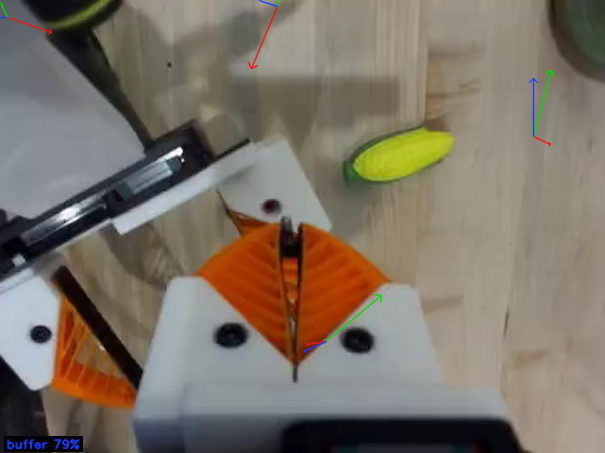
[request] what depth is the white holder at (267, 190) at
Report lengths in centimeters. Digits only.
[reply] 22.2
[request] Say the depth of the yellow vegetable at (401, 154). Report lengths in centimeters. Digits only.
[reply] 36.9
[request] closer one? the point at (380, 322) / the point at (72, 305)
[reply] point at (380, 322)
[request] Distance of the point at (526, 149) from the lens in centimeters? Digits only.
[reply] 40.5
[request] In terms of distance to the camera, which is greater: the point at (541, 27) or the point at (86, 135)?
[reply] point at (541, 27)
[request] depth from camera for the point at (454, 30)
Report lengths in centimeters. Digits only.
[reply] 37.4
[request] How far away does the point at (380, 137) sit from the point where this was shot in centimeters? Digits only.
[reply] 39.1
